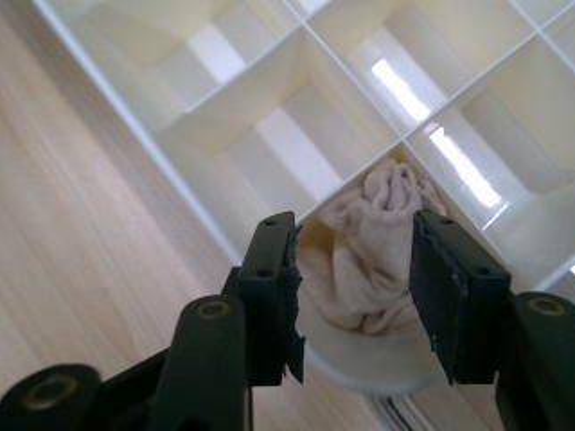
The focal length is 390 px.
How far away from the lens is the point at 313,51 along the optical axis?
15.4 cm

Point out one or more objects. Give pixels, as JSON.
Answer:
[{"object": "cloth", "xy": [372, 252]}]

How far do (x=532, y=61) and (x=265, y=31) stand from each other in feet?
0.403

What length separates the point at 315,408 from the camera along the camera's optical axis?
18.1cm

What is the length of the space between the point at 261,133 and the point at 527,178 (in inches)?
5.02

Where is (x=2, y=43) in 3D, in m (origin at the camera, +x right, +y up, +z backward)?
(-0.149, 0.090, -0.218)

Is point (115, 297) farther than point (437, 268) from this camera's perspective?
Yes

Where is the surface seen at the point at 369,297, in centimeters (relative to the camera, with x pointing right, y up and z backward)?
(2.8, -2.8, -13.1)

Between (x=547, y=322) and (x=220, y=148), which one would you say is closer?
(x=547, y=322)

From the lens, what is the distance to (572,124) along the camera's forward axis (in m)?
0.147

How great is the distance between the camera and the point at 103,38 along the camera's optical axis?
168mm

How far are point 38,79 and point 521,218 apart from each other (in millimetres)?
251

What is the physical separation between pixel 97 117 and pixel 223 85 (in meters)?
0.095

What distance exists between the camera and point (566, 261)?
103mm

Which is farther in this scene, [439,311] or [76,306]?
[76,306]

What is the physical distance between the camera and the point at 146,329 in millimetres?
194

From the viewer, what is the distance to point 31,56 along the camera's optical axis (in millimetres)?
215

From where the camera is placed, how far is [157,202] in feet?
0.653
